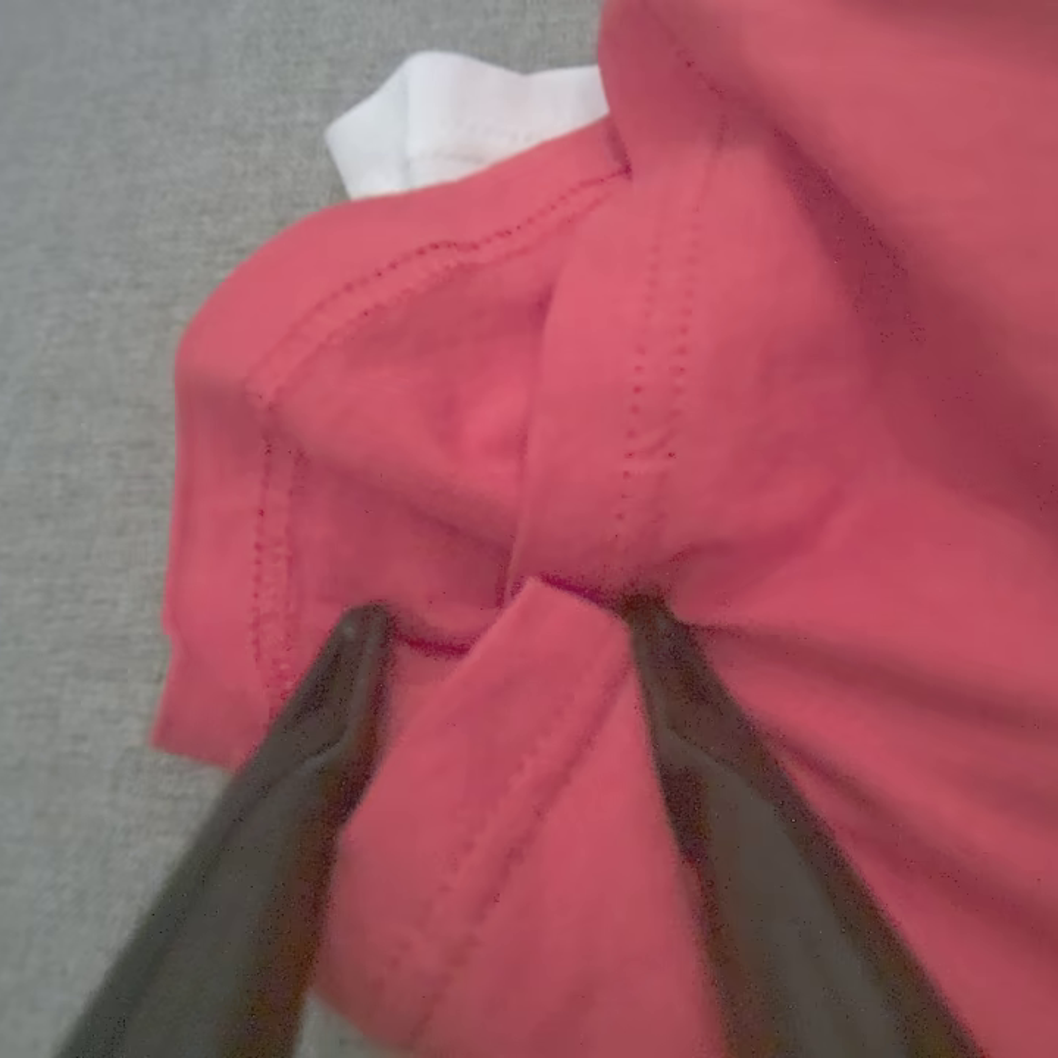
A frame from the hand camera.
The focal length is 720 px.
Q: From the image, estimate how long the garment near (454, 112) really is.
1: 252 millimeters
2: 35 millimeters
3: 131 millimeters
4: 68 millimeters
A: 2
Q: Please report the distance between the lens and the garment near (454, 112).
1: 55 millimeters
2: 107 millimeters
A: 2
